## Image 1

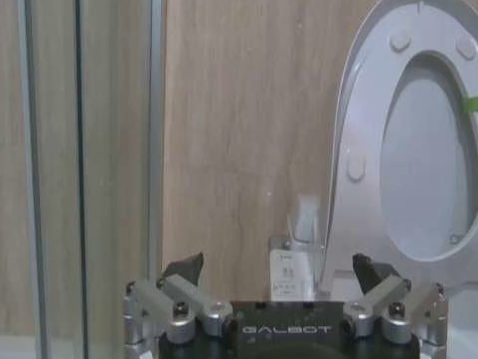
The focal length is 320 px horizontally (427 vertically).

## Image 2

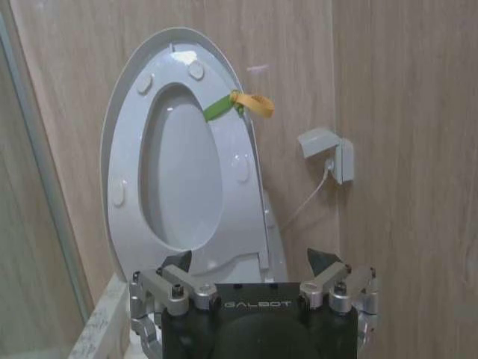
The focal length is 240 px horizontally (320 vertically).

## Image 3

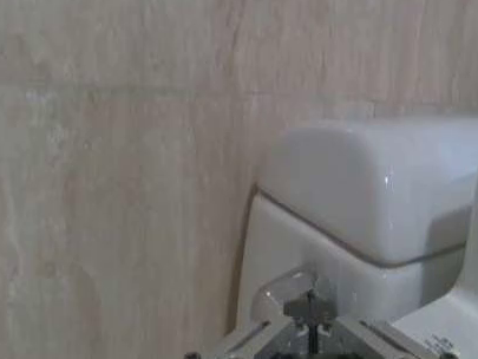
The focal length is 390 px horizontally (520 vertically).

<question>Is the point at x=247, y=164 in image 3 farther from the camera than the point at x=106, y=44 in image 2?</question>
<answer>No</answer>
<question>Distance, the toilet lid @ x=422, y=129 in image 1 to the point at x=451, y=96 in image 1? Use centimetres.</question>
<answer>7.4cm</answer>
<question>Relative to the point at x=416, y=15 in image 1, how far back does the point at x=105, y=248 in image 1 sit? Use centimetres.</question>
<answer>11.5cm</answer>
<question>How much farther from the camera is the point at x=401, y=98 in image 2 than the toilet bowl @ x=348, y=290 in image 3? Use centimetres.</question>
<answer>24.6cm</answer>
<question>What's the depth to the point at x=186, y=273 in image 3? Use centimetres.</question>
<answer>34.9cm</answer>
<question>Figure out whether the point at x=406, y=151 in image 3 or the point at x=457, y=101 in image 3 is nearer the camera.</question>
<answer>The point at x=406, y=151 in image 3</answer>
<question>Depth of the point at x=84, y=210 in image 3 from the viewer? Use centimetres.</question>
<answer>30.0cm</answer>
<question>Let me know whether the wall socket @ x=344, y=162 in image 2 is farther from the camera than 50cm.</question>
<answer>Yes</answer>
